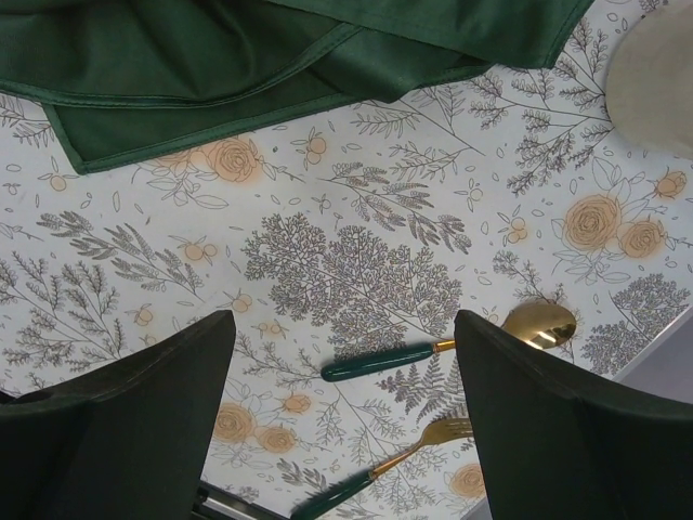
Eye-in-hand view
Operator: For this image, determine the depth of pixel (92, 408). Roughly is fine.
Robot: I'd estimate 0.07 m.
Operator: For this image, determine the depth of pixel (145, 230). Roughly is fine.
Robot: I'd estimate 0.27 m.
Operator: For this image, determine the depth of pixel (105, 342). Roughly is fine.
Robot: I'd estimate 0.30 m.
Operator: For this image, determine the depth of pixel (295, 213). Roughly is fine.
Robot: I'd estimate 0.27 m.
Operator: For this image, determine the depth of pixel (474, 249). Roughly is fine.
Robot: I'd estimate 0.29 m.
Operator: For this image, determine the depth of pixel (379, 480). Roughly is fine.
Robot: I'd estimate 0.36 m.
